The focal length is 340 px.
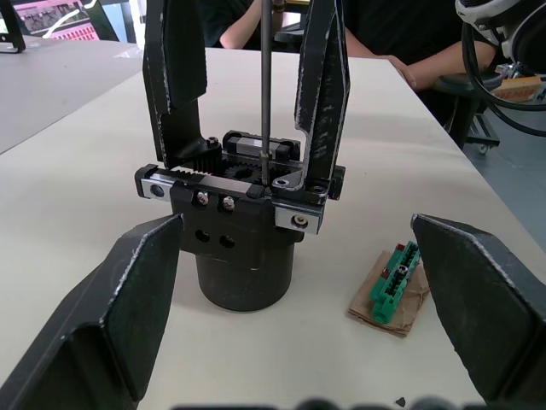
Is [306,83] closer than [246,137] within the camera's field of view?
Yes

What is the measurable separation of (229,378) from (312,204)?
0.074 metres

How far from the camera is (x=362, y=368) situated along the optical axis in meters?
0.134

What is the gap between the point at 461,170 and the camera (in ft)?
0.915

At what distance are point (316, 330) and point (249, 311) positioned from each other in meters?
0.031

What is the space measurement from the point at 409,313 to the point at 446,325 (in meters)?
0.075

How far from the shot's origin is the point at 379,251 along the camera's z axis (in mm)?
192

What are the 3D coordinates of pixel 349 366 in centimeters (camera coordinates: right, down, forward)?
(3.0, 6.5, 13.5)

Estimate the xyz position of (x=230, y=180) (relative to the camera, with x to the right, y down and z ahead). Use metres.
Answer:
(-0.016, -0.009, 0.124)

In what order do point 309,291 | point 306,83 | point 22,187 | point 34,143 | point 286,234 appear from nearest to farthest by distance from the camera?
point 306,83
point 286,234
point 309,291
point 22,187
point 34,143

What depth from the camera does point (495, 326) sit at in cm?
6.5

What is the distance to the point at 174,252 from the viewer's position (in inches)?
3.65

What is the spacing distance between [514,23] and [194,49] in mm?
253

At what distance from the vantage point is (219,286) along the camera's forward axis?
0.148 metres

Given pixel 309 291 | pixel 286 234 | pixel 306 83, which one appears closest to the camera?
pixel 306 83

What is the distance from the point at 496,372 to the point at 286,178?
8.4cm

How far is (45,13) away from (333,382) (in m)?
1.046

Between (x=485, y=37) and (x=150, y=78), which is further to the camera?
(x=485, y=37)

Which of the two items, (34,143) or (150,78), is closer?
(150,78)

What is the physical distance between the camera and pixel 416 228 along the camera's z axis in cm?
9.9

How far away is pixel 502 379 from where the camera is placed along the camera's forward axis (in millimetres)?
64

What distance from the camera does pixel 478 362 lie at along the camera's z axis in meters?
0.071

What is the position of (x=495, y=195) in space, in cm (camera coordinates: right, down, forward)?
(16.5, -0.7, 24.8)
